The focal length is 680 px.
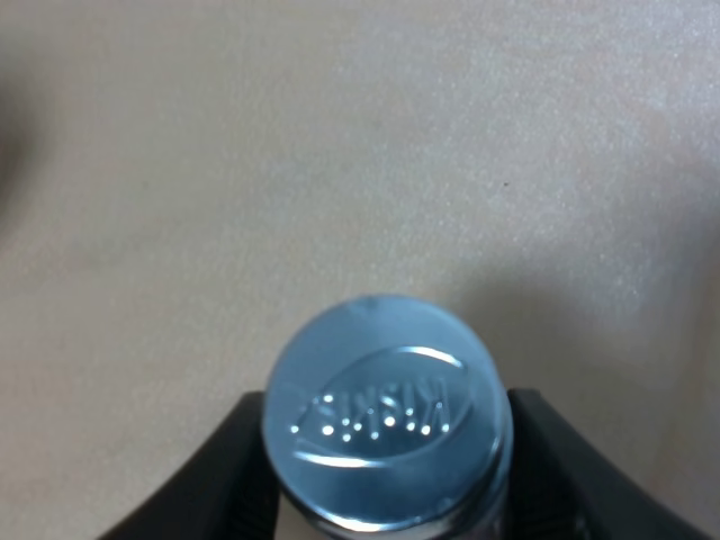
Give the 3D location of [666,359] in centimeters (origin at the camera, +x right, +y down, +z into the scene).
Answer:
(7.3, 2.2, 16.4)

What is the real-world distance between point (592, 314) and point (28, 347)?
0.153 meters

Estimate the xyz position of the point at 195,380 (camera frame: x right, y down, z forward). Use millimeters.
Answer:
(-43, 30, 179)

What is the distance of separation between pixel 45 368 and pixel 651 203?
0.561ft

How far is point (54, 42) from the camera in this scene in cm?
26.7

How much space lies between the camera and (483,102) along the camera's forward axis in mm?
214

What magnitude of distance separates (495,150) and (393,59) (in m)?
0.054

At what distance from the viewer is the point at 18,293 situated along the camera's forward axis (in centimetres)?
20.4

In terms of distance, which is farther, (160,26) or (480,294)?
(160,26)

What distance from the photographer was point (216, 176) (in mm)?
216

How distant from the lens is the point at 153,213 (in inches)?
8.35

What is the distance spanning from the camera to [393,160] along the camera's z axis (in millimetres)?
208

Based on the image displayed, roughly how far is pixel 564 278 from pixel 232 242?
0.308 ft

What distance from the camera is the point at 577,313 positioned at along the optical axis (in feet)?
0.567

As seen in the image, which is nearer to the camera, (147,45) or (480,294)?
(480,294)

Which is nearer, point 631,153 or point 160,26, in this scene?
point 631,153

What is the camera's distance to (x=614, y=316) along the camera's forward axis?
171 mm
